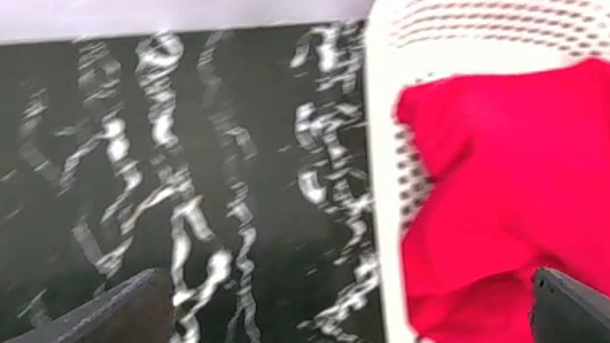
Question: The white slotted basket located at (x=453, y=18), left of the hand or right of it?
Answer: right

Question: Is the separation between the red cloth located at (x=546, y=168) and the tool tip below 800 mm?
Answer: Yes.

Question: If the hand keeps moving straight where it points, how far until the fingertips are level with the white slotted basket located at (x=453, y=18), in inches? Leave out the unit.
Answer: 13.2

